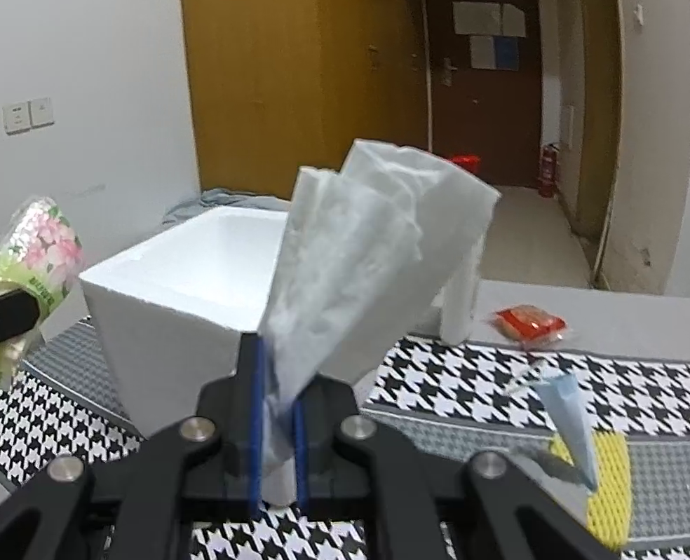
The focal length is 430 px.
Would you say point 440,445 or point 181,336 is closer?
point 181,336

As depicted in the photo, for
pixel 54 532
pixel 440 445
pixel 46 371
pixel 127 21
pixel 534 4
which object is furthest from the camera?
pixel 534 4

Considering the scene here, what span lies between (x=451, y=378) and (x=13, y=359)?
375 mm

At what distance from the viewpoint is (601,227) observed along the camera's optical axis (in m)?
2.491

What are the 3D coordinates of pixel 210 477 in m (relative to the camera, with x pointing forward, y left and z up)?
(0.072, 0.024, -0.038)

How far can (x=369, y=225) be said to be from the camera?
0.328 feet

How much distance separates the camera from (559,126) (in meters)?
3.272

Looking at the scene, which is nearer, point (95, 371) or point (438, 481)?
point (438, 481)

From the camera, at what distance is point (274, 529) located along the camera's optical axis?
0.269 metres

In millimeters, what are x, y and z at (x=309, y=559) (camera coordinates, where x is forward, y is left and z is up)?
(247, 15, -191)

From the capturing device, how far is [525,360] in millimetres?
430

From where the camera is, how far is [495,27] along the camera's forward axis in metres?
3.093

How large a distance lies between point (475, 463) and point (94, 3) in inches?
59.90

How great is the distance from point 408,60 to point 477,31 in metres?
1.067

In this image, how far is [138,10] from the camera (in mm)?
1171

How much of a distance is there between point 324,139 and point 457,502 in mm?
1501

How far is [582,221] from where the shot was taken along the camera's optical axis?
259.1 centimetres

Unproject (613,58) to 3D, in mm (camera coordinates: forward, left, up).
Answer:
(2007, -1725, 1262)

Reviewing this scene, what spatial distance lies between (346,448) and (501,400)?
1.138 feet

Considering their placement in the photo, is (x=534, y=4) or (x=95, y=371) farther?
(x=534, y=4)

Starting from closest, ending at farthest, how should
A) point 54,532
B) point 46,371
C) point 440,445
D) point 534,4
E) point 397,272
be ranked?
point 54,532, point 397,272, point 440,445, point 46,371, point 534,4

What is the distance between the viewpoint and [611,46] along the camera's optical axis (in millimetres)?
1982

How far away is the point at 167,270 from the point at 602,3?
285.6cm
